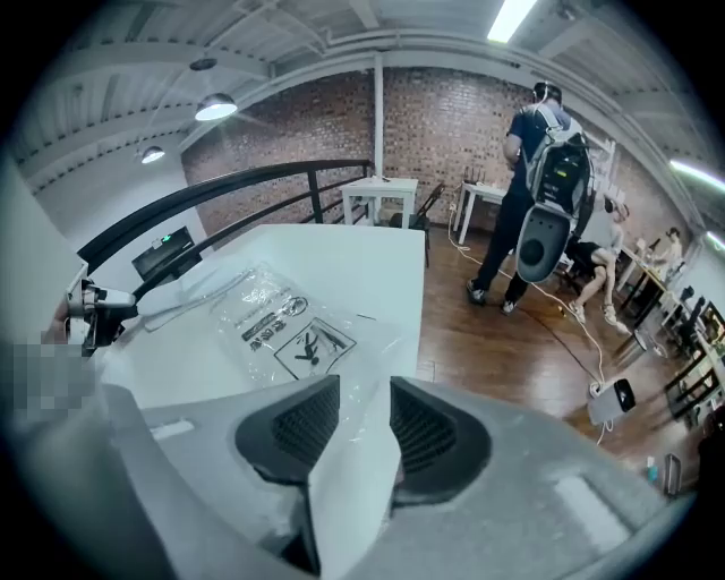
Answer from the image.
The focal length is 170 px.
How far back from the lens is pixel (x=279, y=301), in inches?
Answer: 10.1 inches
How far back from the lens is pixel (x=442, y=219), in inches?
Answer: 96.3 inches
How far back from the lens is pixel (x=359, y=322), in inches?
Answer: 8.6 inches
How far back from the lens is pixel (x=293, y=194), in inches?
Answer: 111.0 inches
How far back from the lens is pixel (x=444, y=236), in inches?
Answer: 88.0 inches
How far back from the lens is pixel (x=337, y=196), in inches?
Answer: 107.1 inches
